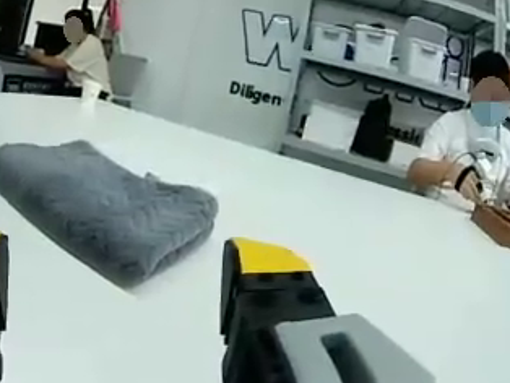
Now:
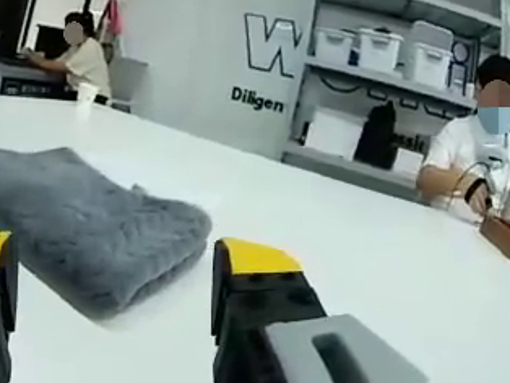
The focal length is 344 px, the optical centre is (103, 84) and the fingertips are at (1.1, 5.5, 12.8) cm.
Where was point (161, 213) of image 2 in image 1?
[174, 196]
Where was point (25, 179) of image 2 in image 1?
[50, 169]
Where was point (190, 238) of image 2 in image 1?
[201, 217]
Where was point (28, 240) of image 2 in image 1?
[60, 223]
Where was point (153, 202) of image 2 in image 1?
[166, 187]
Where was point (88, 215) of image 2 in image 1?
[111, 199]
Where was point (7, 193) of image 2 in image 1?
[36, 182]
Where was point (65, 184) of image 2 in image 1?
[86, 173]
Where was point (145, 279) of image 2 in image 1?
[165, 251]
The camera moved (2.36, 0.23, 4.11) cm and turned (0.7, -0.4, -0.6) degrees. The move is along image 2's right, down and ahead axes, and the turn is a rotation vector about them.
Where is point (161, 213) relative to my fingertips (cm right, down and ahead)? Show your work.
Match in image 1: (174, 196)
Lens distortion: small
Without the rotation = (174, 196) rotated by (-0.7, 0.4, 0.6) degrees = (176, 202)
Parallax in x = 176 − 161 = 15 px
Pixels from centre = 176 − 103 = 73 px
Depth = (focal length × move right − pixels from centre × move ahead) ÷ parallax = (344 × 2.36 − 73 × 4.11) ÷ 15 = (811.84 − 300.03) ÷ 15 = 511.81 ÷ 15 = 34.1 cm
Right of the camera ≈ 6.1 cm
Down from the camera ≈ 13.6 cm
From the fingertips = (right, down, depth) − fingertips = (6.1, 13.6, 34.1) − (1.1, 5.5, 12.8) = (5.0, 8.1, 21.3) cm
Between the fingers? no
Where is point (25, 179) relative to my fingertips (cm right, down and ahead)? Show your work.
Match in image 1: (50, 169)
Lens distortion: too large to triangulate
Depth by eye ≈ 35.8 cm
Right of the camera ≈ -8.6 cm
Down from the camera ≈ 10.3 cm
From the fingertips = (right, down, depth) − fingertips = (-8.6, 10.3, 35.8) − (1.1, 5.5, 12.8) = (-9.7, 4.8, 23.0) cm
Between the fingers? no
